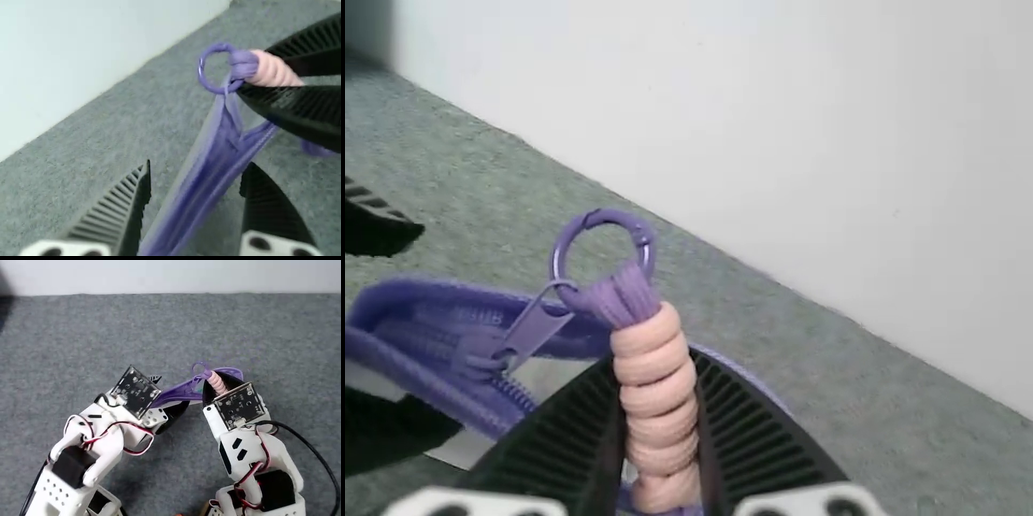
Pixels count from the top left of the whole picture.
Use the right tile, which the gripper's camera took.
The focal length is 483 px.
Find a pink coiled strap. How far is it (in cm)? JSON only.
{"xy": [656, 404], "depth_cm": 9.8}
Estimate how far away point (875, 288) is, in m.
0.504
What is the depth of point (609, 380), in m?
0.107
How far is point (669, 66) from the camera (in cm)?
45.9
